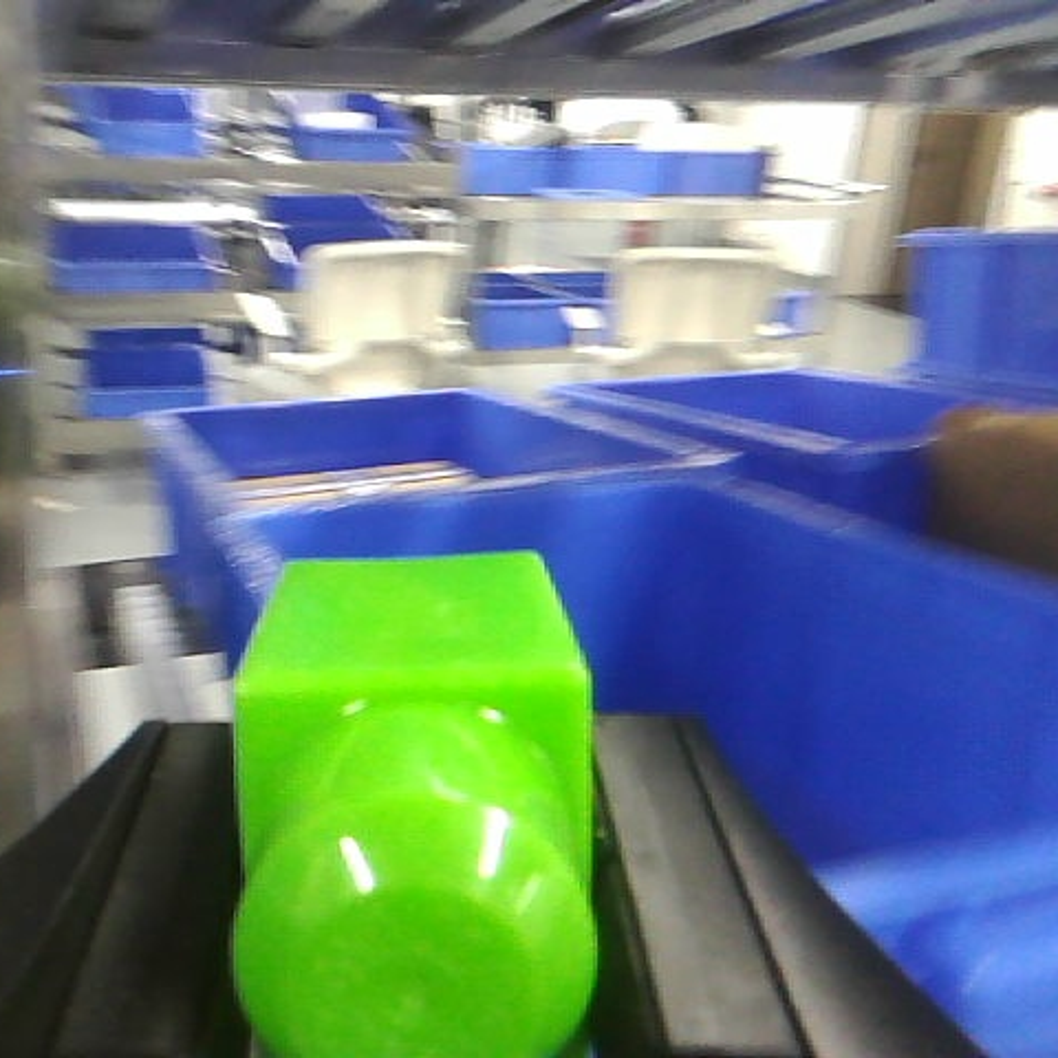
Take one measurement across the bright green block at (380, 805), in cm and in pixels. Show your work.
Physical size ≈ 3.0 cm
Endpoints: (241, 805), (589, 805)
Size in pixels = 589 - 241 = 348 px
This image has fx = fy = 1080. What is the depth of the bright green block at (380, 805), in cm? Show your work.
Depth = focal length * physical size / size in pixels = 1080 * 3.0 / 348 = 9.3 cm
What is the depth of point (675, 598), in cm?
71.0
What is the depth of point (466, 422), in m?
1.101
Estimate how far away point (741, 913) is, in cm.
8.1
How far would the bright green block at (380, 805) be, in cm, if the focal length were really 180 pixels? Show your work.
Depth = focal length * physical size / size in pixels = 180 * 3.0 / 348 = 1.6 cm
